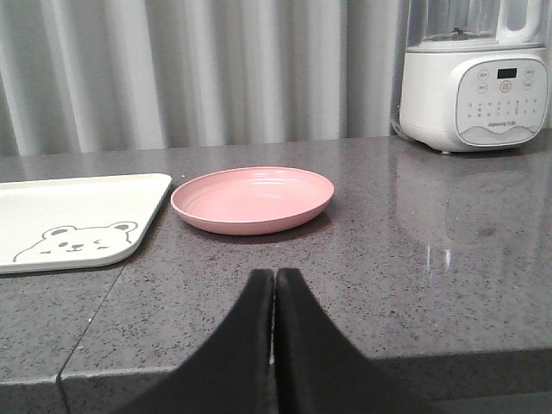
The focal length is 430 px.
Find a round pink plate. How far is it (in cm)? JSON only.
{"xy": [254, 200], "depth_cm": 54.2}
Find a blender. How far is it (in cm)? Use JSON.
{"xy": [476, 79], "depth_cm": 64.2}
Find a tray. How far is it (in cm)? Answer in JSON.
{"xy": [67, 223], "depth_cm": 50.3}
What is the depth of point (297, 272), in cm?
11.6
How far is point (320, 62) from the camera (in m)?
0.85
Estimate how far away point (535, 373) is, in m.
0.29
